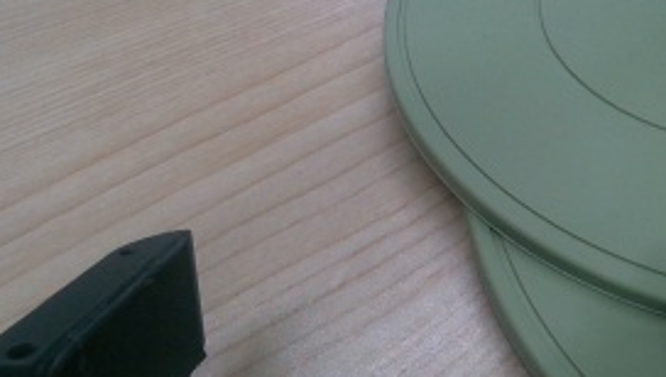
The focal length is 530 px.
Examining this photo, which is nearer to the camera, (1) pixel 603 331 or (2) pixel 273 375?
(1) pixel 603 331

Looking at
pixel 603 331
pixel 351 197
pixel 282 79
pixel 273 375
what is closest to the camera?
pixel 603 331

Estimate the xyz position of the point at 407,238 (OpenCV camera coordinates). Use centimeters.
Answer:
(1.7, 1.1, 11.9)

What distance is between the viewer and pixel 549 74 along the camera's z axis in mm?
113

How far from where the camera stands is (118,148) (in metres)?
0.146

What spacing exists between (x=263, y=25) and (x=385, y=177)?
67 millimetres

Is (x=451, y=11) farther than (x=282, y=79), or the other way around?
(x=282, y=79)

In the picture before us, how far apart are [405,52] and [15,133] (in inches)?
4.21

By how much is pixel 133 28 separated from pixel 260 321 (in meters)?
0.107

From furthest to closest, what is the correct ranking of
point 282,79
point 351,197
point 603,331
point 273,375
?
point 282,79
point 351,197
point 273,375
point 603,331

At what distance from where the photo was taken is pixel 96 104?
156 mm

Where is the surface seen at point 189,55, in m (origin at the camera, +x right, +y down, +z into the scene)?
(-0.041, -0.039, 0.163)

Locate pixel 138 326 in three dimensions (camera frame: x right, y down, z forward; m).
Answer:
(-0.025, 0.018, 0.072)

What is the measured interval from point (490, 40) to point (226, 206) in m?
0.074

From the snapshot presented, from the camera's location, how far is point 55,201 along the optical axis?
139 millimetres

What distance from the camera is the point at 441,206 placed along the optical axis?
123 millimetres

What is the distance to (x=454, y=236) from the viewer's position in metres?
0.118

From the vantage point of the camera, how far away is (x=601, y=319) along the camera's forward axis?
0.085 meters

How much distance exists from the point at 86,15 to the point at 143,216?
0.082 m

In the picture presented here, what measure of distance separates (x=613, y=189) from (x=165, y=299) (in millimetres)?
80

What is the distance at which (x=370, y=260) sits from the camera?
0.118 m

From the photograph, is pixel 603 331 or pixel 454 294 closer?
pixel 603 331

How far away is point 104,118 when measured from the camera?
0.152 metres
